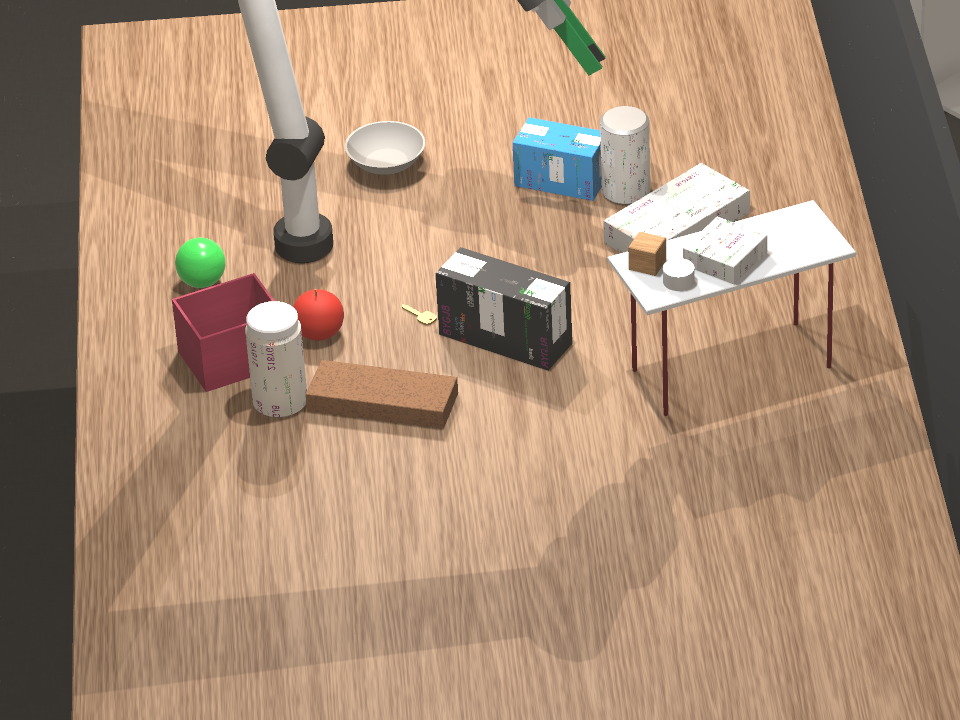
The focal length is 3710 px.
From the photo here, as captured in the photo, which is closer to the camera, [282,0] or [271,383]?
[271,383]

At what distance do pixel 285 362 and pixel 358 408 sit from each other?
0.377 ft

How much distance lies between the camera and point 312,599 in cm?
443.0

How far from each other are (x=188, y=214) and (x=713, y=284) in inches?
33.05

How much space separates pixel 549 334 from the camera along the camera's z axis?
185.87 inches

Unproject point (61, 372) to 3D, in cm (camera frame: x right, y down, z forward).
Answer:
(-65.1, 1.9, 577.4)

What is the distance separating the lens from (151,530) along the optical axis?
14.898 feet

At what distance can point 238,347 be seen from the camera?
4.73 metres

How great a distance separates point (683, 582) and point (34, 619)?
1268 mm

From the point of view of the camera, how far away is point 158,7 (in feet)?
21.59

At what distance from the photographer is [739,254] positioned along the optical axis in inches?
180.27

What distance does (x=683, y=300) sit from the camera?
4.56 m

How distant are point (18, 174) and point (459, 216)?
139.5cm

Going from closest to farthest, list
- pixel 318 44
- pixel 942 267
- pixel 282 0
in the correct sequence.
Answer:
pixel 942 267 < pixel 318 44 < pixel 282 0

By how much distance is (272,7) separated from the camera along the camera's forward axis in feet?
15.56

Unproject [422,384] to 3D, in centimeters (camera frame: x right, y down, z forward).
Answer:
(-7.3, 3.1, 469.6)

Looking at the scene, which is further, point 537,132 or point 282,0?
point 282,0
